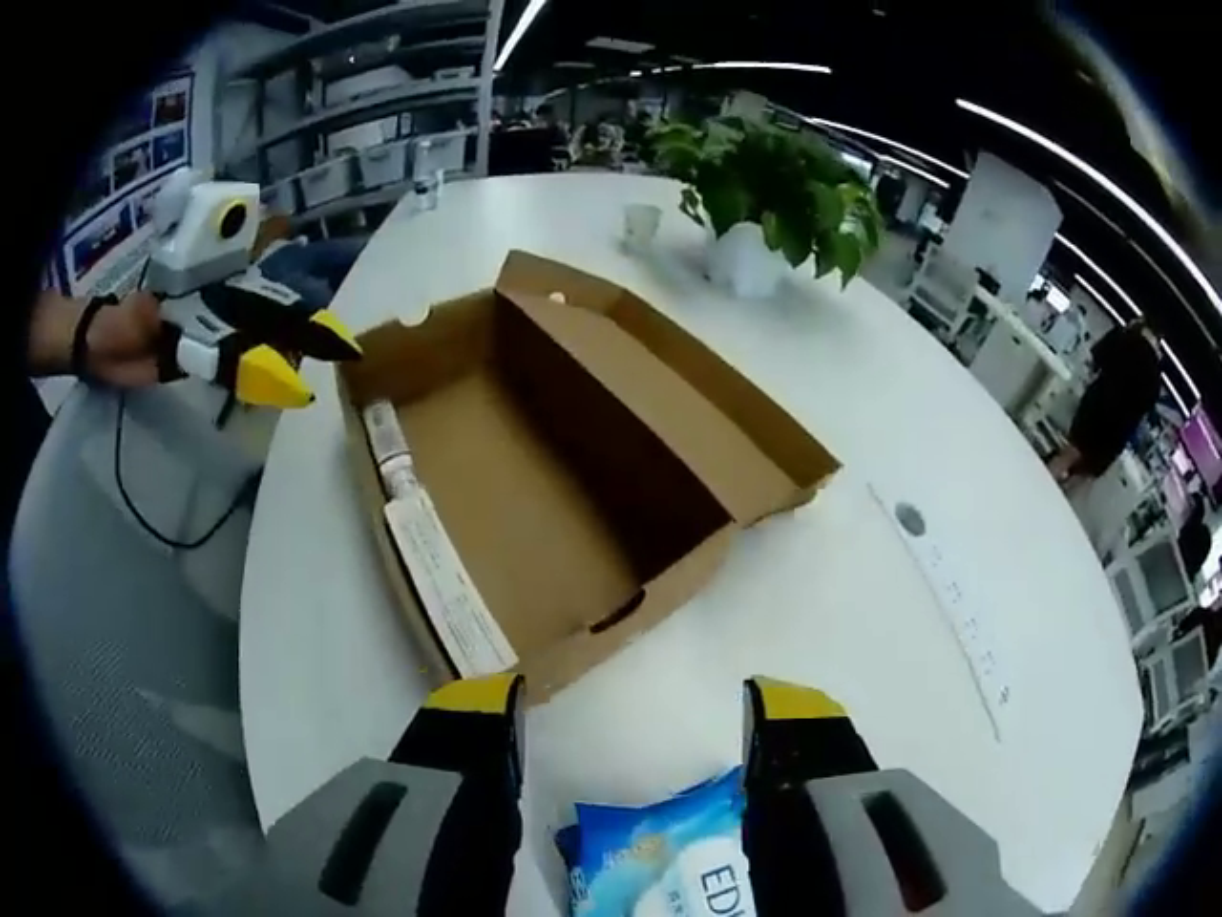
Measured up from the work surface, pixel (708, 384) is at 2.7 centimeters.
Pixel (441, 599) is 6.7 centimeters above the work surface.
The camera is 24.5 centimeters above the work surface.
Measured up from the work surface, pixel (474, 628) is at 6.7 centimeters.
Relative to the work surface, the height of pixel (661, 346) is 2.9 centimeters.
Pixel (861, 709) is 0.0 centimeters above the work surface.
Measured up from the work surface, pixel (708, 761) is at 0.0 centimeters.
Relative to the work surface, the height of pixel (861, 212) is 20.9 centimeters.
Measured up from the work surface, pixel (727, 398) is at 2.7 centimeters.
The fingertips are 11.3 centimeters off the work surface.
